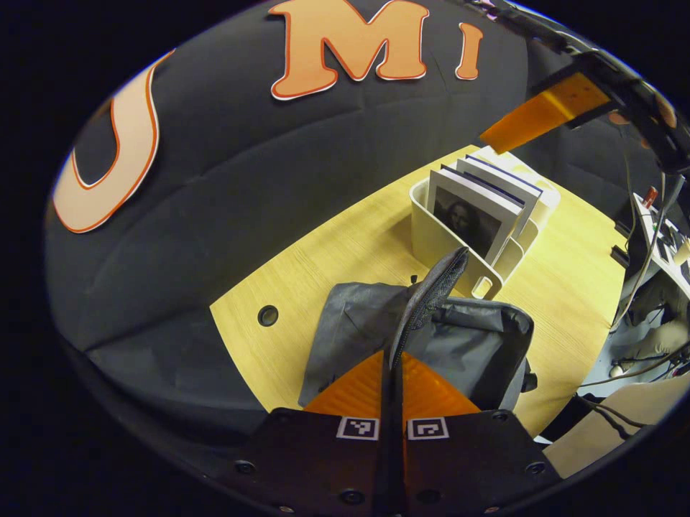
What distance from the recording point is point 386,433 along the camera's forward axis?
0.202 feet

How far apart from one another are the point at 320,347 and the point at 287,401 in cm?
15.4

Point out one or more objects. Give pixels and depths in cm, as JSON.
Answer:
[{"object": "grey schoolbag", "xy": [460, 345], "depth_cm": 33.6}]

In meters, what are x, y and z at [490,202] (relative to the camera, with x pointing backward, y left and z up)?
(-0.265, -0.199, 0.091)

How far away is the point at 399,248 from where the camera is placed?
532mm

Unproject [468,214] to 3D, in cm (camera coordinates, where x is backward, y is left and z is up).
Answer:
(-31.9, -19.2, 8.2)

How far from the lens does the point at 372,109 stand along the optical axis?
1.285 feet

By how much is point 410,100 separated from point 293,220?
1.446ft

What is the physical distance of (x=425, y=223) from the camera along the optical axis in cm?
38.7

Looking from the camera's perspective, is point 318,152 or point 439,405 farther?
point 318,152

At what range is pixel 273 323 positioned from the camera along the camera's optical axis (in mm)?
481

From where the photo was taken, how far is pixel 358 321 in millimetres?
414

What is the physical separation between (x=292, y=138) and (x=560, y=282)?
0.681 metres

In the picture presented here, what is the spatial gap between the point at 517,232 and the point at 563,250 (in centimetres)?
27.4

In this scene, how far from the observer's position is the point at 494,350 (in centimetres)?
30.8

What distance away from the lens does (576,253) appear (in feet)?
1.265

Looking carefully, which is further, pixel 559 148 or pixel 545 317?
pixel 559 148

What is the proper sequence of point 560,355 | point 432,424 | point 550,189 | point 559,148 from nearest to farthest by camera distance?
point 432,424
point 560,355
point 550,189
point 559,148
